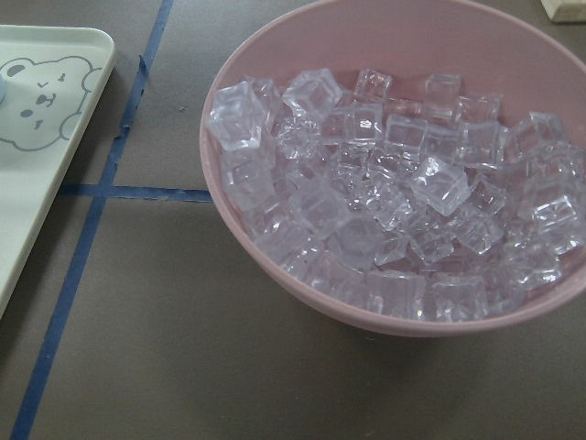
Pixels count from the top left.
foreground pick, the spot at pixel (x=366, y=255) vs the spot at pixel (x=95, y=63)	The spot at pixel (x=366, y=255)
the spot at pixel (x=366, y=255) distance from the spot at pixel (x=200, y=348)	11 centimeters
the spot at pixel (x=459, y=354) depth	24 centimeters
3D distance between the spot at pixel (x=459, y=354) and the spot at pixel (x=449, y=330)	10 centimeters
